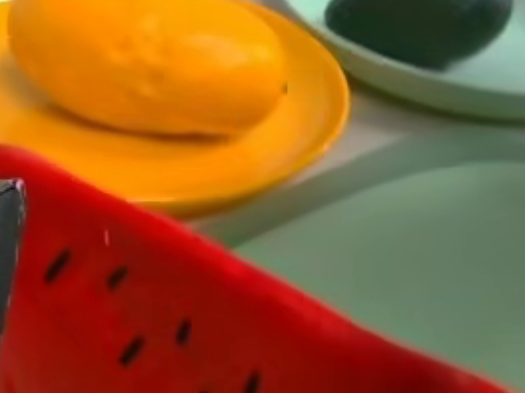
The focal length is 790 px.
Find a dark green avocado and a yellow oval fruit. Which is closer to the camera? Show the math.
Dark green avocado: pixel (426, 12), depth ≈ 38.4 cm
Yellow oval fruit: pixel (136, 52), depth ≈ 28.6 cm
Comparison: 28.6 < 38.4
Answer: yellow oval fruit
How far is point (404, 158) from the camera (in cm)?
32.3
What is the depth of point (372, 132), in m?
0.339
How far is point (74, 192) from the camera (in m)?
0.150
